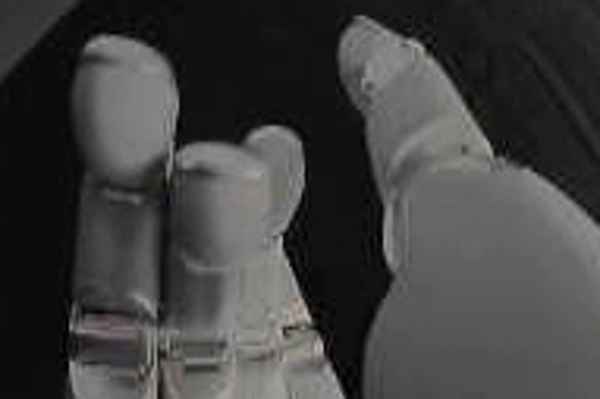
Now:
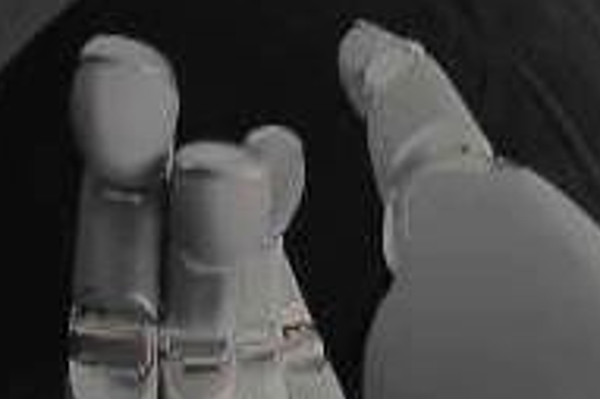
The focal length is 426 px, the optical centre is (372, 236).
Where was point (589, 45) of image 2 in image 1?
[594, 25]
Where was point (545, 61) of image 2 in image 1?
[551, 41]
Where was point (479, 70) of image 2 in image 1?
[486, 50]
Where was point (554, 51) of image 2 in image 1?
[560, 31]
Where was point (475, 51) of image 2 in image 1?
[483, 32]
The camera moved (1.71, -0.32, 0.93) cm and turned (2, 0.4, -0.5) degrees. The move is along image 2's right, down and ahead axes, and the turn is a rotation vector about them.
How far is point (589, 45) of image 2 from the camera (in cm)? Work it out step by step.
Same point in image 1: (594, 25)
Lens distortion: too large to triangulate
Depth ≈ 135.1 cm
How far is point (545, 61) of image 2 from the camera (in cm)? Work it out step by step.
Same point in image 1: (551, 41)
Lens distortion: too large to triangulate
Depth ≈ 115.9 cm
